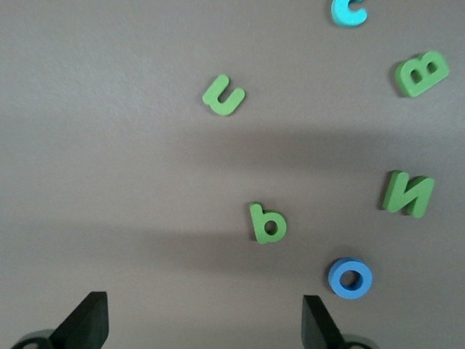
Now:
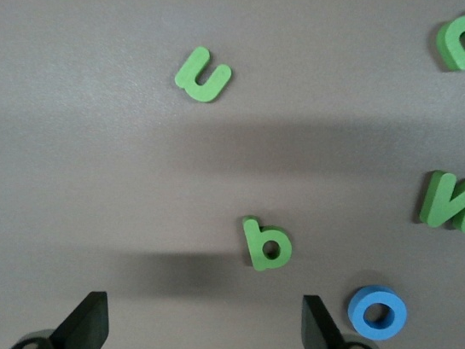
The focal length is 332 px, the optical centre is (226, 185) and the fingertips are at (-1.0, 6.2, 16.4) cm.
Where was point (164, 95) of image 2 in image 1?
[193, 109]
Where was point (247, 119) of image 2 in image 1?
[255, 129]
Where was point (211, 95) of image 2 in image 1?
[229, 110]
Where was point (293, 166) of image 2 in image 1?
[288, 165]
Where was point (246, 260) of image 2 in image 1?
[250, 236]
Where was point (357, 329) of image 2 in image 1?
[335, 291]
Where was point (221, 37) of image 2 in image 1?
[237, 67]
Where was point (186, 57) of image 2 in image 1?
[211, 82]
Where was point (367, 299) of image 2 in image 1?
[342, 267]
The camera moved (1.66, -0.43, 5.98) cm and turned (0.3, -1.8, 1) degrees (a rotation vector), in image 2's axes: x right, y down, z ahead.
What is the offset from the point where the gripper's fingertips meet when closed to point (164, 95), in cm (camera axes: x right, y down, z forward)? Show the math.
Match in image 1: (193, 109)
Lens distortion: small
With the camera's turn undone = (193, 109) rotated by (-0.3, 1.8, -1) degrees = (202, 112)
Shift in x = 202 - 164 = 38 px
Pixels from centre = 202 - 226 = -24 px
Depth = (focal length · move right - pixels from centre · move ahead) / shift = (332 · 1.66 - (-24) · 5.98) / 38 = (551.12 - (-143.52)) / 38 = 694.64 / 38 = 18.3 cm
Right of the camera = (x - centre x) · depth / focal length = (164 - 226) · 18.3 / 332 = -3.4 cm
Down from the camera = (y - centre y) · depth / focal length = (95 - 185) · 18.3 / 332 = -5.0 cm
From the fingertips = (right, down, depth) - fingertips = (-3.4, -5.0, 18.3) - (-1.0, 6.2, 16.4) = (-2.4, -11.2, 1.9) cm
Between the fingers? no
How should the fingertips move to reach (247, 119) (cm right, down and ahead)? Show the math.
Match in image 1: (255, 129)
Lens distortion: small
With the camera's turn undone = (255, 129) rotated by (-0.3, 1.8, -1) degrees = (265, 130)
Shift in x = 265 - 247 = 18 px
Pixels from centre = 265 - 226 = 39 px
Depth = (focal length · move right - pixels from centre · move ahead) / shift = (332 · 1.66 - 39 · 5.98) / 18 = (551.12 - 233.22) / 18 = 317.9 / 18 = 17.7 cm
Right of the camera = (x - centre x) · depth / focal length = (247 - 226) · 17.7 / 332 = 1.1 cm
Down from the camera = (y - centre y) · depth / focal length = (119 - 185) · 17.7 / 332 = -3.5 cm
From the fingertips = (right, down, depth) - fingertips = (1.1, -3.5, 17.7) - (-1.0, 6.2, 16.4) = (2.1, -9.7, 1.3) cm
Between the fingers? no
